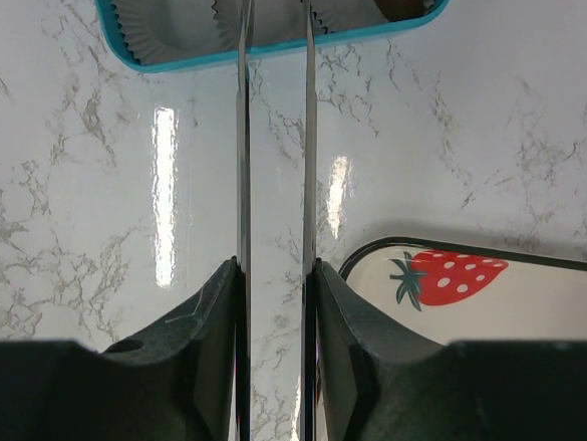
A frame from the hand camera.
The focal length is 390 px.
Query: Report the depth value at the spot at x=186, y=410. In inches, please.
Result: approximately 2.4 inches
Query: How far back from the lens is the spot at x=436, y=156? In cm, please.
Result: approximately 28.2 centimetres
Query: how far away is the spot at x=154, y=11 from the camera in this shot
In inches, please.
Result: approximately 9.6 inches
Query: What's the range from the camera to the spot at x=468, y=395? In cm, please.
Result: approximately 3.6 centimetres
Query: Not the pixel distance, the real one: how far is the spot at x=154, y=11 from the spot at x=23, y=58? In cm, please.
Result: approximately 9.8 centimetres
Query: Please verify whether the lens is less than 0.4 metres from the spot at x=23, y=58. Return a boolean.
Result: true
